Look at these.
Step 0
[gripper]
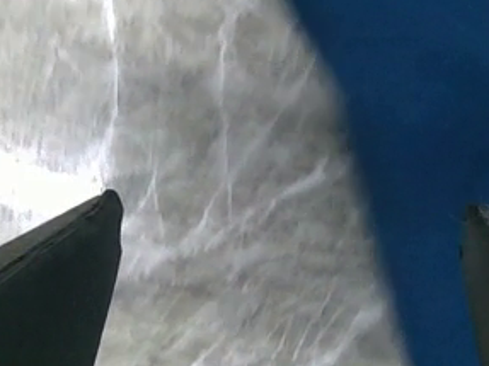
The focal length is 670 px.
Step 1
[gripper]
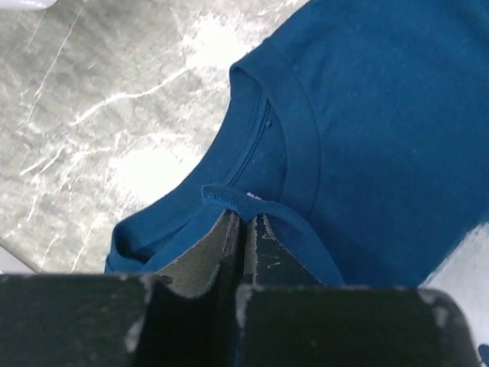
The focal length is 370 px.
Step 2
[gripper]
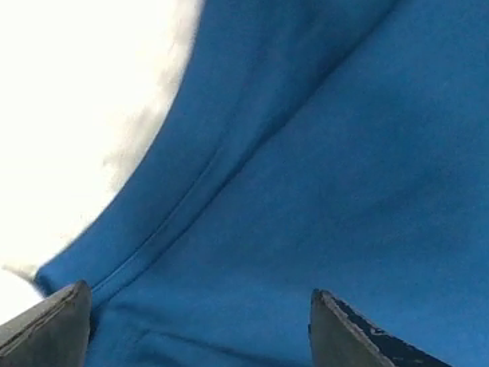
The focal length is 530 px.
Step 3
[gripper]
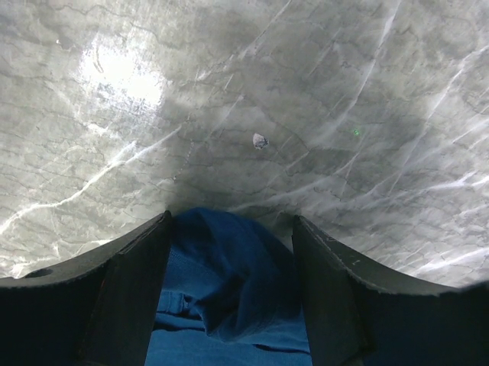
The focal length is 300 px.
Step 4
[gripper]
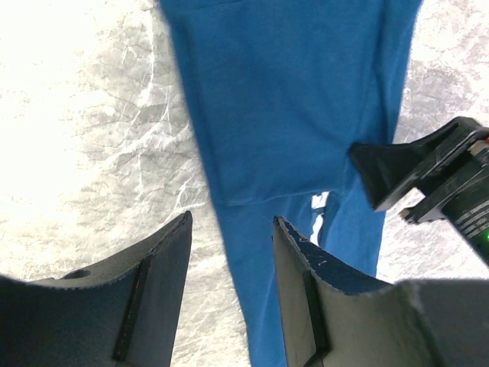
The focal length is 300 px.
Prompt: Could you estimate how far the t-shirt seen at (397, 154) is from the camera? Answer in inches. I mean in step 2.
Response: roughly 6.4 inches

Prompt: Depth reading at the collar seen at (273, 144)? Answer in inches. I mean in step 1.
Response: roughly 9.3 inches

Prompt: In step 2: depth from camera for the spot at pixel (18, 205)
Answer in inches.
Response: roughly 6.6 inches

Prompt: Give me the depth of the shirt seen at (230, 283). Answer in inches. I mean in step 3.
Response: roughly 6.2 inches

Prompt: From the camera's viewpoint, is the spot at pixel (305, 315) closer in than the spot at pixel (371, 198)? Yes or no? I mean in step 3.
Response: yes

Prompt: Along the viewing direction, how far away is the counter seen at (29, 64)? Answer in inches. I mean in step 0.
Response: roughly 8.1 inches

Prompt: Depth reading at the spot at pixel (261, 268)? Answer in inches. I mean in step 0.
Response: roughly 9.1 inches

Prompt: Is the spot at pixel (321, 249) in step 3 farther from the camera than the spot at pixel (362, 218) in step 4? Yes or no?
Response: no

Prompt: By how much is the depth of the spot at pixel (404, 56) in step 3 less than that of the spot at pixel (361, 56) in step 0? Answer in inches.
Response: 3.9 inches

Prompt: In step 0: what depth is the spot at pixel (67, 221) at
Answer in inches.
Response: roughly 5.1 inches

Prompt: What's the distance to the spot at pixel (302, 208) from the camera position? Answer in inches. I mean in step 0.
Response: roughly 8.9 inches

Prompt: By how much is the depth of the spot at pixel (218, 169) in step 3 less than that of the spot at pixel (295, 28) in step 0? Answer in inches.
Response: 2.7 inches

